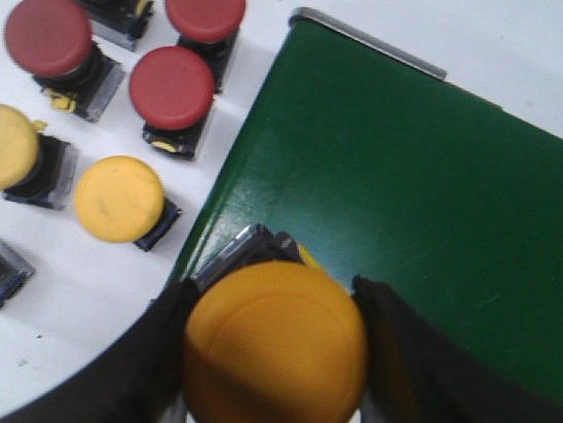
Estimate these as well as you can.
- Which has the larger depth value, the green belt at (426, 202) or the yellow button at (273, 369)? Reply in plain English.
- Between the green belt at (426, 202) and the yellow button at (273, 369), the object deeper in the scene is the green belt.
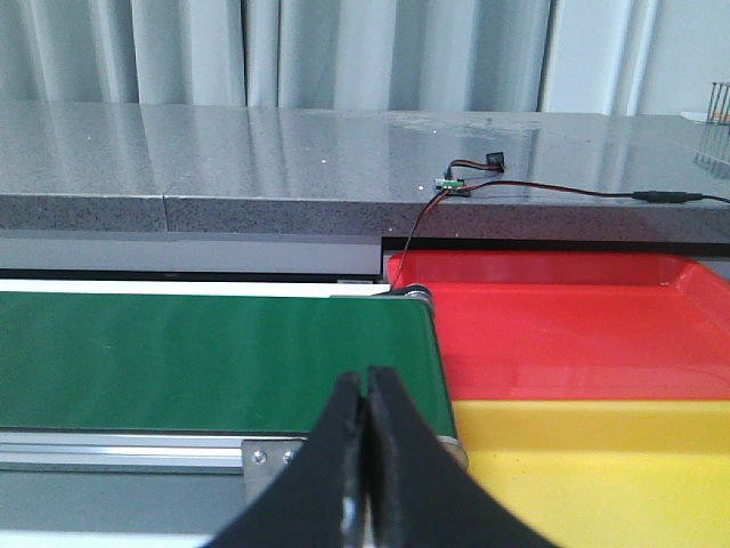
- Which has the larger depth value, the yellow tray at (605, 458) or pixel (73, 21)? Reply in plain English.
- Between the yellow tray at (605, 458) and pixel (73, 21), the object deeper in the scene is pixel (73, 21).
